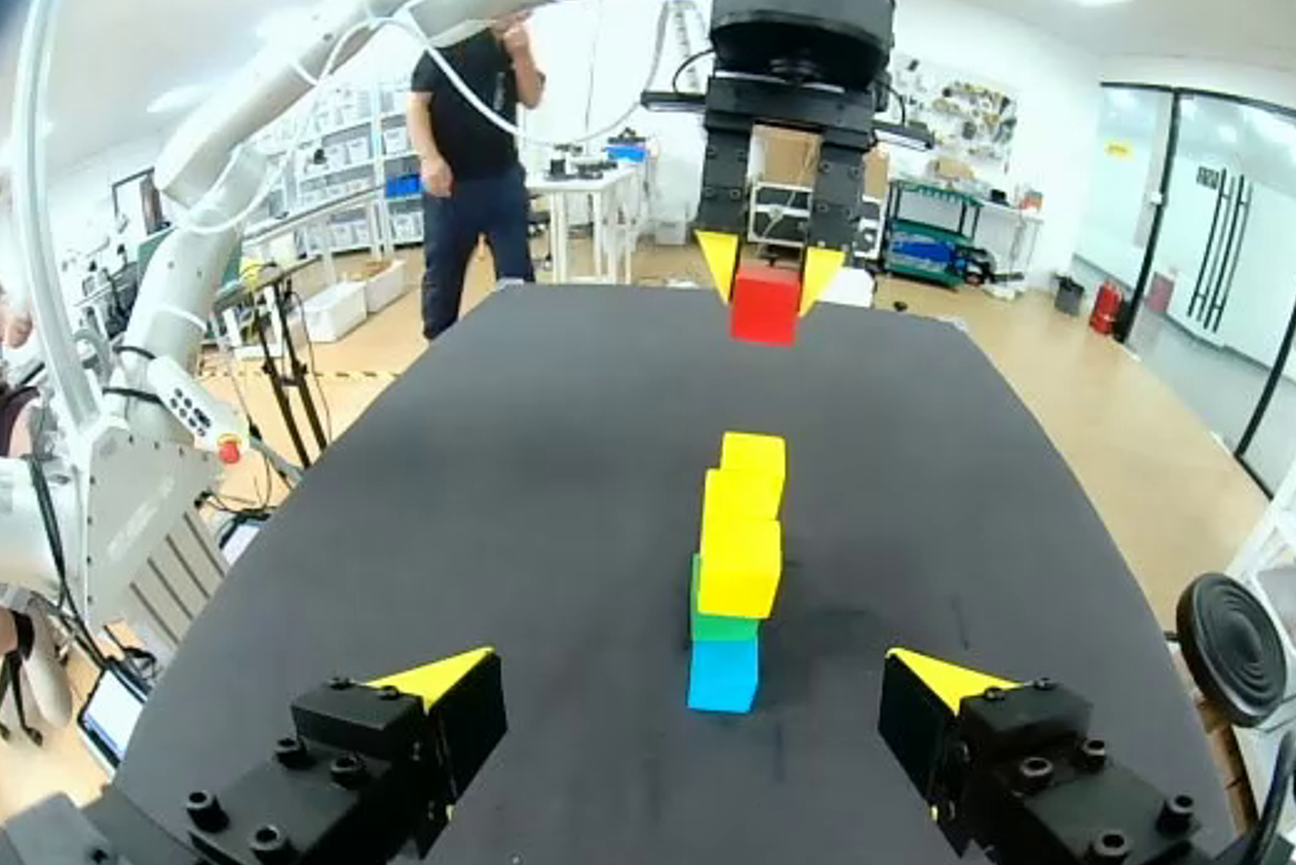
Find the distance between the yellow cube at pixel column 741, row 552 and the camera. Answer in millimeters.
The camera is 204 millimeters from the yellow cube at pixel column 741, row 552.
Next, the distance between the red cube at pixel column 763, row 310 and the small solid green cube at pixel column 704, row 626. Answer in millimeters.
151 millimeters or so.
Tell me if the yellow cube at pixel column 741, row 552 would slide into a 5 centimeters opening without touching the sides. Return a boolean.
True
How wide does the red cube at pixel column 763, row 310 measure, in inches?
Looks like 1.2 inches.
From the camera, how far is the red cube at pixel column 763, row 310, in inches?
Somewhere near 9.6 inches.
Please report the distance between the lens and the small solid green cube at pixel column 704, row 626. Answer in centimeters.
It's 23.4 centimeters away.
